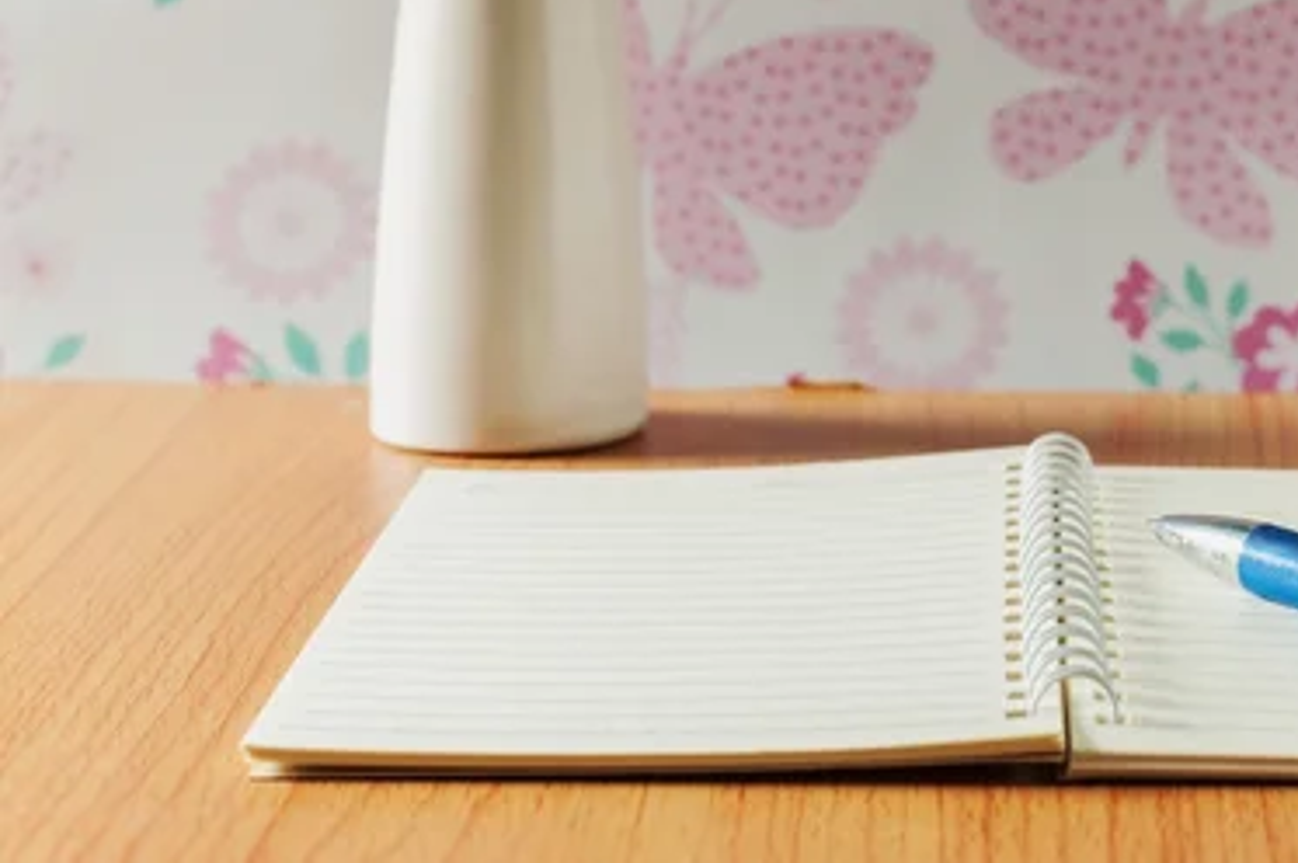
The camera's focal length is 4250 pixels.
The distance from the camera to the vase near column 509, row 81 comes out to 28.7 inches.
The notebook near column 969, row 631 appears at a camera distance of 24.7 inches.
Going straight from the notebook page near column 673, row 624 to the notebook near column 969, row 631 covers 1.7 inches.
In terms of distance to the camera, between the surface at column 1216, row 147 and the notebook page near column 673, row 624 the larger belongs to the surface at column 1216, row 147.
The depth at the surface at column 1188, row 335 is 32.5 inches.
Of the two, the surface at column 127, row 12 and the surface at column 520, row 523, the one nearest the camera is the surface at column 520, row 523.
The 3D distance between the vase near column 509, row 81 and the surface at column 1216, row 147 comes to 6.0 inches.
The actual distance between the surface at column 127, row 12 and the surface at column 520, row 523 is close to 7.2 inches.
